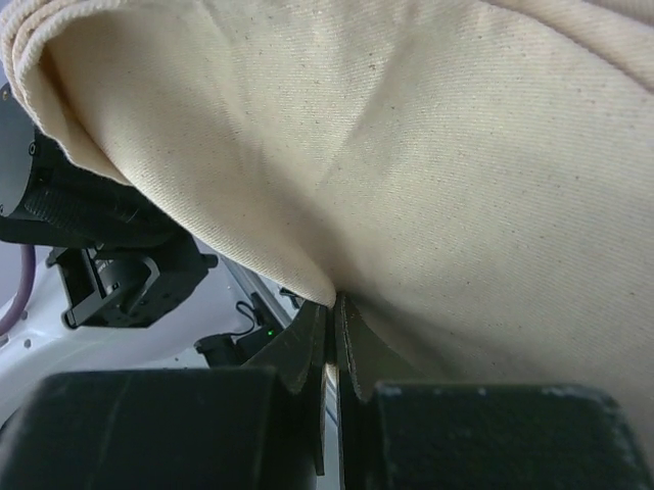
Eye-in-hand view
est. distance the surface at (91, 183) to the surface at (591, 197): 17.6 cm
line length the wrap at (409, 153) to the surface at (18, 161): 14.3 cm
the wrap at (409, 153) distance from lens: 11.0 cm
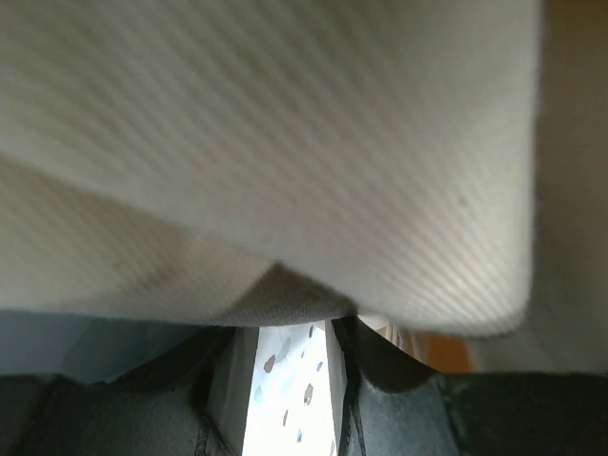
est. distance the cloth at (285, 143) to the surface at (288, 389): 18.3 cm
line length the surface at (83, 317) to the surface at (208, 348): 2.8 cm
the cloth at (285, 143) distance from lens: 5.4 cm
